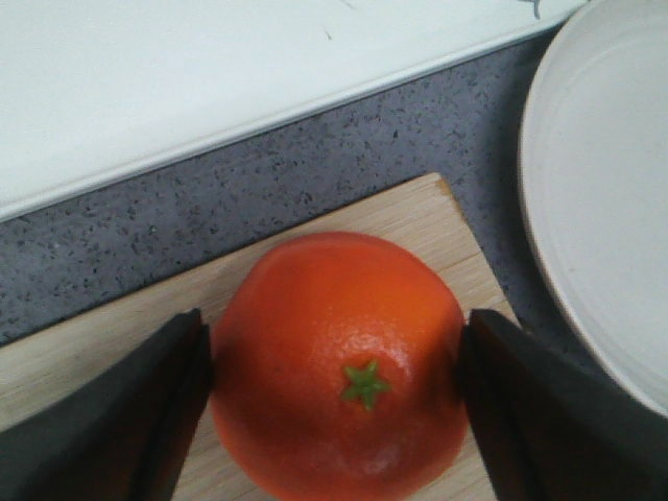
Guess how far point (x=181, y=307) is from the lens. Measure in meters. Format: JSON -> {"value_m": 0.163}
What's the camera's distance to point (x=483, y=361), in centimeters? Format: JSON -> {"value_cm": 10.5}
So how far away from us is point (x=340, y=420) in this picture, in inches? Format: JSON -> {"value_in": 4.2}
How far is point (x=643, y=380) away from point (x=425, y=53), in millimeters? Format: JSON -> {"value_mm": 155}
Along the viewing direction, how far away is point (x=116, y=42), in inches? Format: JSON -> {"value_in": 7.8}
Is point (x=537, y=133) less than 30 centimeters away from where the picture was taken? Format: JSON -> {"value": true}
